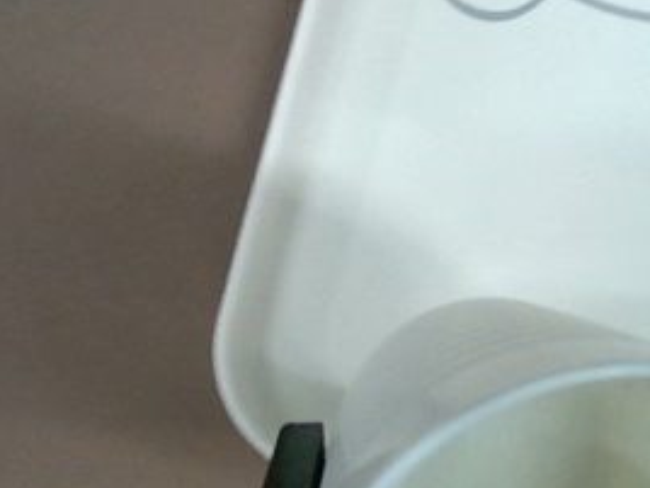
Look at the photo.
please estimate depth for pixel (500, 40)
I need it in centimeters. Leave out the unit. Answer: 21.5
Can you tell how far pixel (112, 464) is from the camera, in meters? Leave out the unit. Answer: 0.249
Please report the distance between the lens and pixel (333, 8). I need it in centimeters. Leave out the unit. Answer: 21.4
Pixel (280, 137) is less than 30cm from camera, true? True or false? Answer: true
